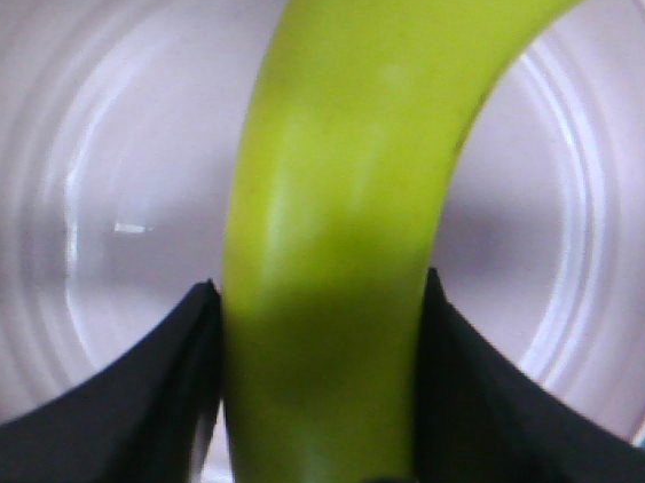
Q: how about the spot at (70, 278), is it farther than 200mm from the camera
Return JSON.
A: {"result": false}
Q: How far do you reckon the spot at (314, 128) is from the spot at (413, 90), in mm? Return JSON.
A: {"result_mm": 17}
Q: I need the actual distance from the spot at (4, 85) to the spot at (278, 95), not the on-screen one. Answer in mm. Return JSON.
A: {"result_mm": 75}
